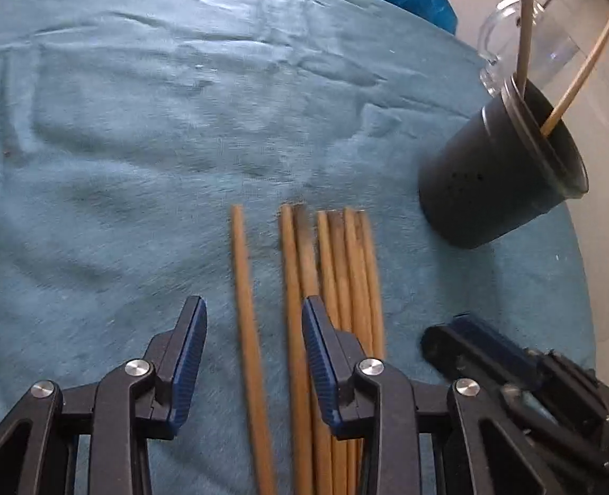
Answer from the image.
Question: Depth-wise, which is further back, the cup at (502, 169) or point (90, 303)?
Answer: The cup at (502, 169)

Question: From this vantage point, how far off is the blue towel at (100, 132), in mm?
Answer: 140 mm

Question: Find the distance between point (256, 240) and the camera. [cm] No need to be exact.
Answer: 16 cm

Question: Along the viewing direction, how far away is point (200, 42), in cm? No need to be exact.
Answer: 19 cm

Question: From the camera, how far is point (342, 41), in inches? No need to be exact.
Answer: 10 in

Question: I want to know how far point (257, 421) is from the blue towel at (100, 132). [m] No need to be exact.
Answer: 0.16 m

